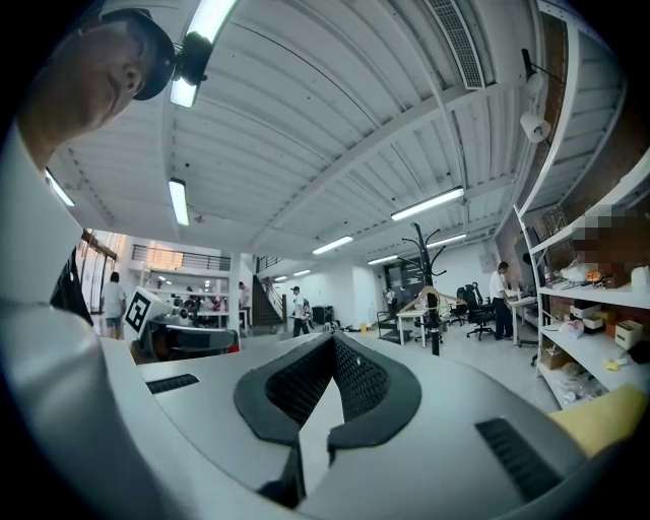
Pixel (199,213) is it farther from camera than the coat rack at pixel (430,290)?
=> yes
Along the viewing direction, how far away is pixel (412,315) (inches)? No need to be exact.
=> 112 in
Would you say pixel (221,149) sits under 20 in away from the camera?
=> no
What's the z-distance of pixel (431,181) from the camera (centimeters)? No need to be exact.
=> 205 cm
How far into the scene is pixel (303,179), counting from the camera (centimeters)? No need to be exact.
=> 202 cm
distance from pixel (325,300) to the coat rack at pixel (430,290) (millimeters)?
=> 5072 mm
